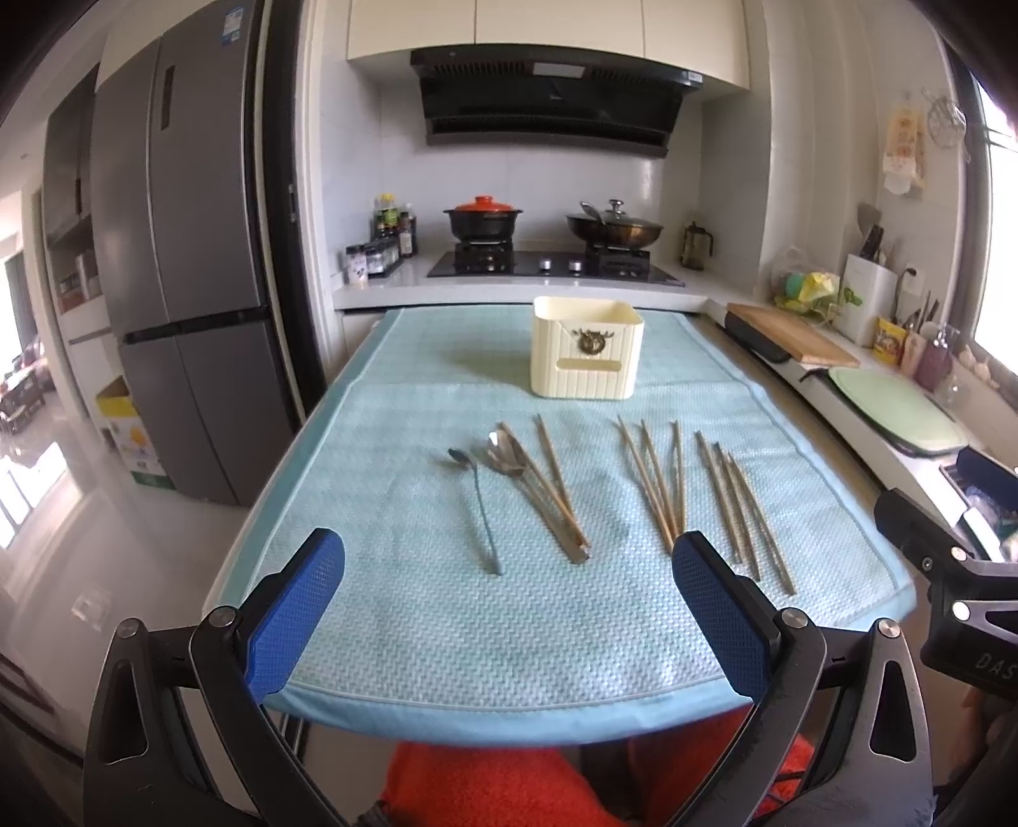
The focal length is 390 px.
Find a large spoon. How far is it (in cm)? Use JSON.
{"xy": [500, 443], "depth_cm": 46.6}
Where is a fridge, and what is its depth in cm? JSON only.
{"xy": [196, 314], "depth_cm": 88.6}
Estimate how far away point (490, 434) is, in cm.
52.4
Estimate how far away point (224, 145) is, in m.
0.628
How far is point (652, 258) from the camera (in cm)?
144.3
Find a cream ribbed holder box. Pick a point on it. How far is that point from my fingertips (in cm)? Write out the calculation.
Where the fingertips would meet: pixel (505, 524), depth ≈ 13.1 cm
Cream ribbed holder box: pixel (585, 348), depth ≈ 55.0 cm
Ahead = object depth - fingertip depth = 55.0 - 13.1 = 41.9 cm
Right of the fingertips ≈ 11.3 cm
Down from the fingertips ≈ -13.9 cm
Distance = √(ahead² + right² + down²) = √(41.9² + 11.3² + (-13.9)²) = 45.6 cm
